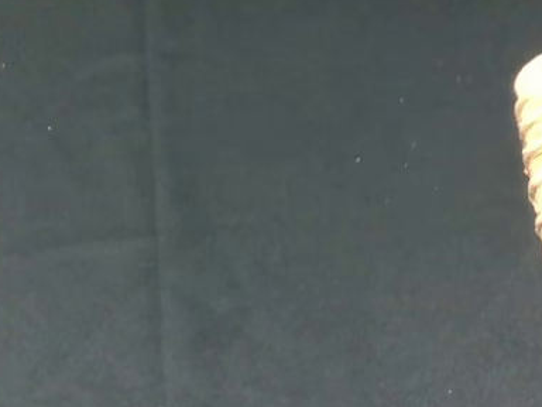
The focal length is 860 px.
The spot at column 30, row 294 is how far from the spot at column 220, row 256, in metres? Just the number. 0.088
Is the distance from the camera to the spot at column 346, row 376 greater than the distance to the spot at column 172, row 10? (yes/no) no
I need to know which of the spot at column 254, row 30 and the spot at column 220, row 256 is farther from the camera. spot at column 254, row 30
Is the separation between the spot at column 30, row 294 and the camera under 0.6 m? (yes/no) yes
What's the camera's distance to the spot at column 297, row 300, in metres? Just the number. 0.395
